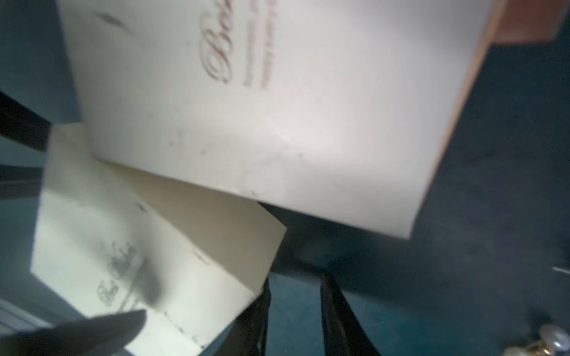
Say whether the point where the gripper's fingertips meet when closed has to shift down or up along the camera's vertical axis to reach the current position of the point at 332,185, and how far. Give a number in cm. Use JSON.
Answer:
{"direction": "up", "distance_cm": 4.8}

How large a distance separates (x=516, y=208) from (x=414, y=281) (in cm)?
4.6

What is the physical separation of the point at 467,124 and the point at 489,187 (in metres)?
0.02

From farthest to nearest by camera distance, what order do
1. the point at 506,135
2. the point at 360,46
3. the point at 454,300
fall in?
1. the point at 454,300
2. the point at 506,135
3. the point at 360,46

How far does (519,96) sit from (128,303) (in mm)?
165

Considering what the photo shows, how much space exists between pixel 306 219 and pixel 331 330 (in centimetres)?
4.0

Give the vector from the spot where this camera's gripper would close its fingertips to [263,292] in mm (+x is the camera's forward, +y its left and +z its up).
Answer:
(-12, 10, 5)

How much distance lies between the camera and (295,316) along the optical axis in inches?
4.53

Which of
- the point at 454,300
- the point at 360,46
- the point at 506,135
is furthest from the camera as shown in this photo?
the point at 454,300

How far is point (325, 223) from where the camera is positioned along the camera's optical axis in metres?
0.09

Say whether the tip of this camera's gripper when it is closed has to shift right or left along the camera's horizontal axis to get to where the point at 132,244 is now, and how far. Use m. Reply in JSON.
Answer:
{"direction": "left", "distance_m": 0.061}

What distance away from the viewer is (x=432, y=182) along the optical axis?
75mm

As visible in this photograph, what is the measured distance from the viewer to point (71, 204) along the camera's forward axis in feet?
0.27

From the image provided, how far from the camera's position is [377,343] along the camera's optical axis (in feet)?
0.35

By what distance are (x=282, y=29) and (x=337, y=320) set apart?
8.1 cm

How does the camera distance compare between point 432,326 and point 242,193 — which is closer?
point 242,193

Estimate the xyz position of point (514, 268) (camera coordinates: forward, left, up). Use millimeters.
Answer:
(78, -89, -34)

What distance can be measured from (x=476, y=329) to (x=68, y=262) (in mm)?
189

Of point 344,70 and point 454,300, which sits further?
point 454,300

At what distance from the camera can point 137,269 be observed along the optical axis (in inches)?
3.22

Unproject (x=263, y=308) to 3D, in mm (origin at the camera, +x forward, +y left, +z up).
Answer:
(83, 9, -51)

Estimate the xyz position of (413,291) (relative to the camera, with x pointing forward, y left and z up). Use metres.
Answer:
(0.091, -0.058, -0.049)

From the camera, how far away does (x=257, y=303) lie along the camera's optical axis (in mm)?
76

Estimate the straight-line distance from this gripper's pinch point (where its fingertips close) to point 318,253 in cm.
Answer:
2.2

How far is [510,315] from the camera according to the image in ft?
0.28

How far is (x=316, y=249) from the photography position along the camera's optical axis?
0.10 m

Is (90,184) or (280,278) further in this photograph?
(280,278)
